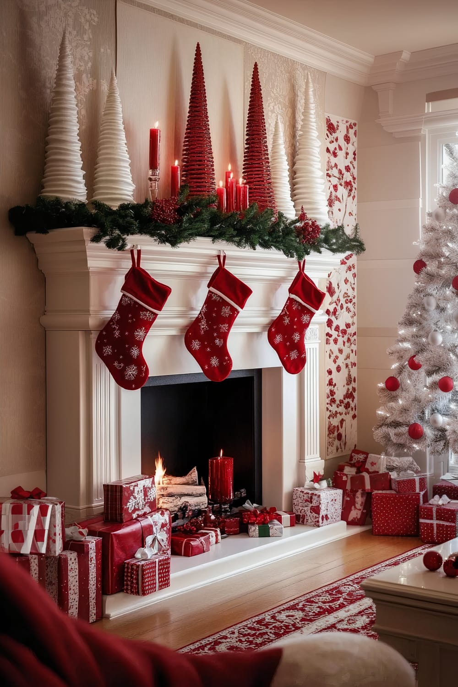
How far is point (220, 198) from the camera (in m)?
3.679
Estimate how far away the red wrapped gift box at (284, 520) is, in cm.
407.8
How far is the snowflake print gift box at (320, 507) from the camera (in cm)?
414.8
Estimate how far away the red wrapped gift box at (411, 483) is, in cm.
431.6
